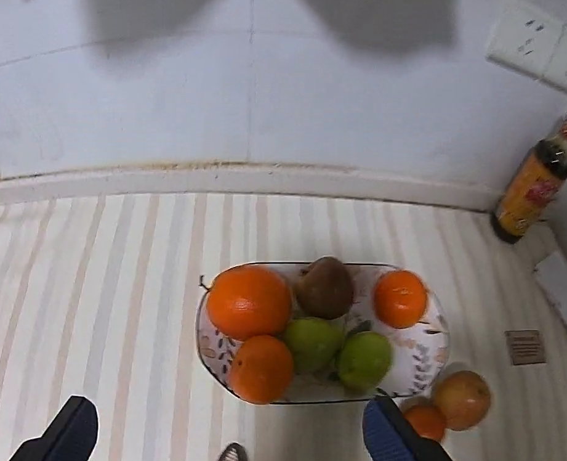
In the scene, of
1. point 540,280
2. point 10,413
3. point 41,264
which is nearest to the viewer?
point 10,413

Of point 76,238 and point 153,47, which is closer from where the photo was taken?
point 153,47

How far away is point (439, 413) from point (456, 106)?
35.0 cm

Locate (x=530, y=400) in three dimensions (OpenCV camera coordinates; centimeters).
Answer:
(32.9, 19.6, 37.4)

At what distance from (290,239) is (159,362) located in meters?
0.22

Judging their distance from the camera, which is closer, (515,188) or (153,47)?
(153,47)

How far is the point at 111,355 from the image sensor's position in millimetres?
356

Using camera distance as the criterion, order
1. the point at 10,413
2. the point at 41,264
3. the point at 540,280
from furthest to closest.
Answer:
1. the point at 540,280
2. the point at 41,264
3. the point at 10,413

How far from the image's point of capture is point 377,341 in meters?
0.34

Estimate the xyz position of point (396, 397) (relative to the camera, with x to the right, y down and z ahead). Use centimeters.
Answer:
(11.7, 15.9, 33.7)

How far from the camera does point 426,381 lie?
350 mm

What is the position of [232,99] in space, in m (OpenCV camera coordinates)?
(-0.053, -0.150, 0.411)

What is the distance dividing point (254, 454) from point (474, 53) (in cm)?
48.7

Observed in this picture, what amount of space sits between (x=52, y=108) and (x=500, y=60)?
1.733 ft

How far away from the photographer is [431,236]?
1.670ft

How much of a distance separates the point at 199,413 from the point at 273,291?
0.14 meters

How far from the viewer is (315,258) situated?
1.520ft

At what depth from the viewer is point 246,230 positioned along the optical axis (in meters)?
0.48

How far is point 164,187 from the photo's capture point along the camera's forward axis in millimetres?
493

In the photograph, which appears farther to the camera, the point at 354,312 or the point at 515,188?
the point at 515,188

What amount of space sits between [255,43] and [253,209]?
0.723 ft

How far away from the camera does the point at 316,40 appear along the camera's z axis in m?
0.36

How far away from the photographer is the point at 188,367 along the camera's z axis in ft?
1.18
